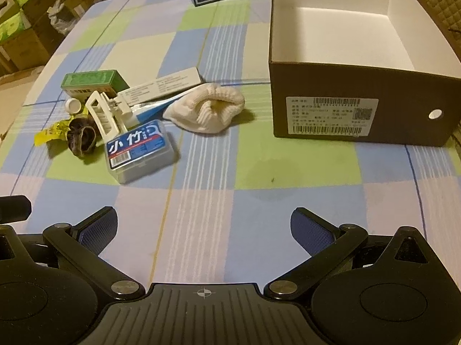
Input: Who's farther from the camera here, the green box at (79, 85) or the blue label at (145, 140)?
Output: Looks like the green box.
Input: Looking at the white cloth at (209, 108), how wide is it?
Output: 90 millimeters wide.
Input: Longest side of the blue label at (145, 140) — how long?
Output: Somewhere around 78 millimeters.
